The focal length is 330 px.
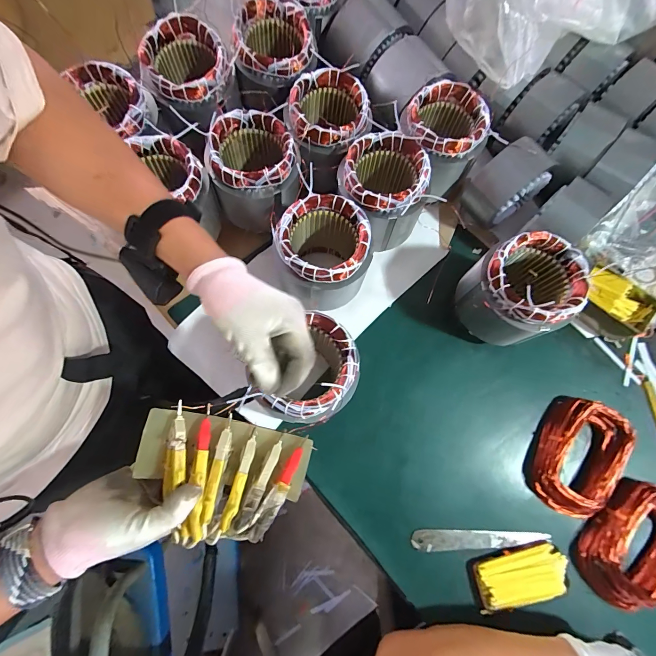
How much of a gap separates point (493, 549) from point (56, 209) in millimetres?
977

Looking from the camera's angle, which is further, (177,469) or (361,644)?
(361,644)

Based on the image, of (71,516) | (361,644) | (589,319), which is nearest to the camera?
(71,516)

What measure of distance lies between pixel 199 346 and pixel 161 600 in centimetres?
47.9

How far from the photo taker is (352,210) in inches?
20.13

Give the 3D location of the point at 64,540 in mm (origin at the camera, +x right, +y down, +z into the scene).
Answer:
(-224, 180, 279)

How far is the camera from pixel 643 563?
535 mm

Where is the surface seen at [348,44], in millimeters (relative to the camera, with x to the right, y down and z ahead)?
(40, -549, 636)

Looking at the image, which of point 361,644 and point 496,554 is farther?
point 361,644

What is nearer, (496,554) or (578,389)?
(496,554)

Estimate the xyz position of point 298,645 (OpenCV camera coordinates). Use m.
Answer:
(-0.101, 1.095, 1.132)

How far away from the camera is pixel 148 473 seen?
34.0 centimetres

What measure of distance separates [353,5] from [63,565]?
0.915 meters

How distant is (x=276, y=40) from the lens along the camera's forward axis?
63.3 cm

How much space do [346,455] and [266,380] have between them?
32.8 cm

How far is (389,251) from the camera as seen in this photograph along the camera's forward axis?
0.662 meters

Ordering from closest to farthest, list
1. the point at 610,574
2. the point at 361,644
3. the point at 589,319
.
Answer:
the point at 610,574
the point at 589,319
the point at 361,644

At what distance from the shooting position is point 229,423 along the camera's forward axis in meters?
0.354

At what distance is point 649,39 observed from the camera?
655 mm

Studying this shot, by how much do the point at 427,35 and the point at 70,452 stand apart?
991mm

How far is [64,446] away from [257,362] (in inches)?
13.04

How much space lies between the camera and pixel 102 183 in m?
0.299

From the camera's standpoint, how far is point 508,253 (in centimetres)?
49.7
